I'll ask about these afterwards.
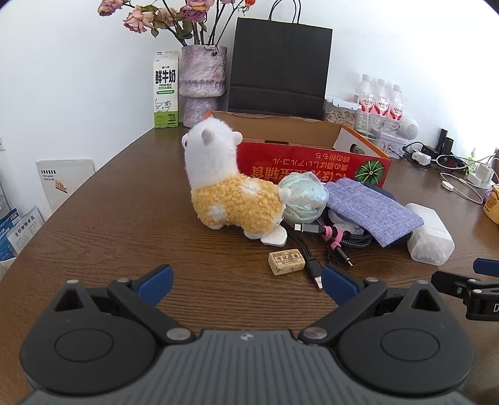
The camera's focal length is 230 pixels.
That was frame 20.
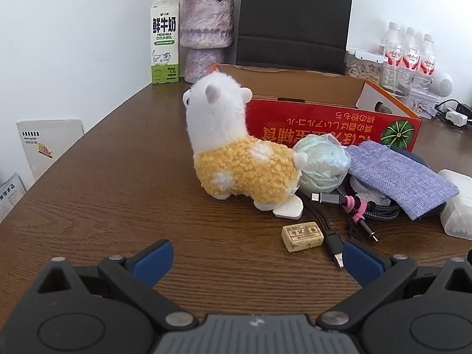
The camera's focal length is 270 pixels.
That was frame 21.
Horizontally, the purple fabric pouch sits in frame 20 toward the right.
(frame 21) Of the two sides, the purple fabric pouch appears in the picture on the right.
